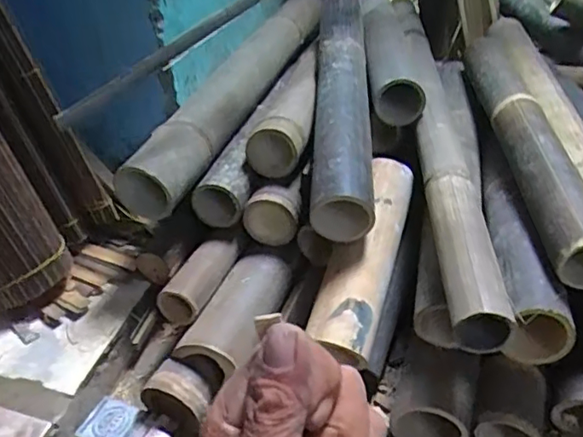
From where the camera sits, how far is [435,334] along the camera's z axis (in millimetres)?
565

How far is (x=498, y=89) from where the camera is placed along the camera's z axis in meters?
0.702

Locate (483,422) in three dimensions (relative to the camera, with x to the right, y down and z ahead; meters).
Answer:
(0.185, 0.196, 0.550)

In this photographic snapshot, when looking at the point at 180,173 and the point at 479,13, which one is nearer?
the point at 180,173

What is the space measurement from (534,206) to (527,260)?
62 millimetres

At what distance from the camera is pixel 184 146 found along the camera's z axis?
0.674 metres

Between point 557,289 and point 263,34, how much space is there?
585 mm

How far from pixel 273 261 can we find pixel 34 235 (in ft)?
0.919

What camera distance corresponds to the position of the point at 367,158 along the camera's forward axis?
2.099ft

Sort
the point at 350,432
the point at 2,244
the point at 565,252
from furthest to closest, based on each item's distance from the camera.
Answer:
the point at 2,244 > the point at 565,252 > the point at 350,432

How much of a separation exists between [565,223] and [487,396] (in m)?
0.208

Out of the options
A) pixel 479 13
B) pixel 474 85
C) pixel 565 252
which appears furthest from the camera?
pixel 479 13

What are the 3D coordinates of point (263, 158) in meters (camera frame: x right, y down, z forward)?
(-0.033, -0.073, 0.705)

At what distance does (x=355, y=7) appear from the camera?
87.8cm

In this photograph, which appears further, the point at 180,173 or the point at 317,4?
the point at 317,4

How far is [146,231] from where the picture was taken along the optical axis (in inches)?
30.57

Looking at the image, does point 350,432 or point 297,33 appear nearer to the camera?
point 350,432

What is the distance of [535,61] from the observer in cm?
77.9

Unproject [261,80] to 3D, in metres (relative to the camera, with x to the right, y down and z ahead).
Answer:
(-0.044, -0.201, 0.846)

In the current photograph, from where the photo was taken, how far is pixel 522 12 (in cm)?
112.8

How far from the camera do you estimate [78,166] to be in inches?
28.64

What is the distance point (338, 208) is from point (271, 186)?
15.6 centimetres

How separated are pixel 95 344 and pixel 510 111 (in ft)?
1.771
